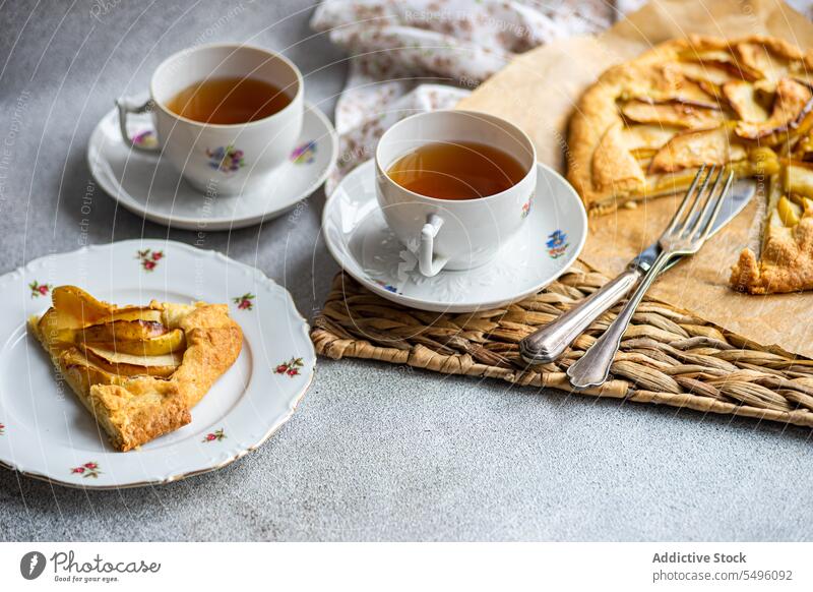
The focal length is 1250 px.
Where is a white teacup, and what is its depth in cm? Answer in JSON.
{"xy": [220, 141], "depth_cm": 70.1}
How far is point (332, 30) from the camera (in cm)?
84.9
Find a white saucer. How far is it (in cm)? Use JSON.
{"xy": [462, 287], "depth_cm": 66.0}
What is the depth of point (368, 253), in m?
0.681
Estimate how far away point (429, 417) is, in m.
0.627
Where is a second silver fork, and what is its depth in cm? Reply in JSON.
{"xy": [671, 247], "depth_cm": 69.5}
